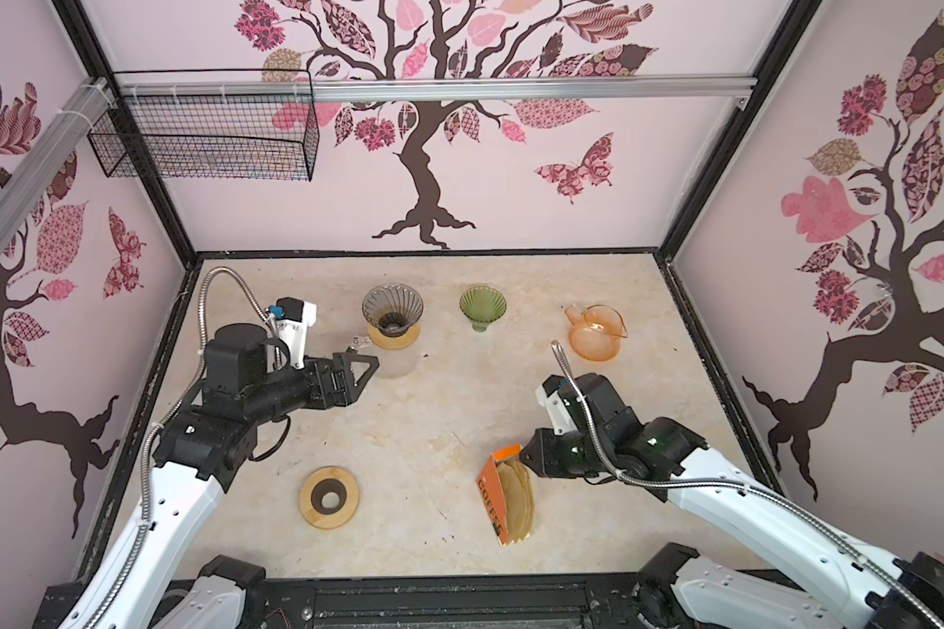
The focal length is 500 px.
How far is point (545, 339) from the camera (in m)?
1.083
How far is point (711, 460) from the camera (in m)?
0.543
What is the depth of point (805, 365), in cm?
83.2
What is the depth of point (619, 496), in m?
0.872
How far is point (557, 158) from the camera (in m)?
1.095
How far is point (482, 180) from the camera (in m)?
1.138
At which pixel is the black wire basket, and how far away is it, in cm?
(264, 125), 96.2 cm
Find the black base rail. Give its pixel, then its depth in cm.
(369, 613), 76.2 cm
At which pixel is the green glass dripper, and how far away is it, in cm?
(482, 304), 107.5 cm
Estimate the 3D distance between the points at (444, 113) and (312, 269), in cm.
47.2
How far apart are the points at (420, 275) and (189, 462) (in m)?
0.766
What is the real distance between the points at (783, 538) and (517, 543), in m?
0.430
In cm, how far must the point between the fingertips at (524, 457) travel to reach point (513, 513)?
9.1
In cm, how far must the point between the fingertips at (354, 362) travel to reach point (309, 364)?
10.9
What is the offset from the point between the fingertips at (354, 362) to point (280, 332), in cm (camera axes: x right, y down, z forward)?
-8.4, -4.9, -8.6
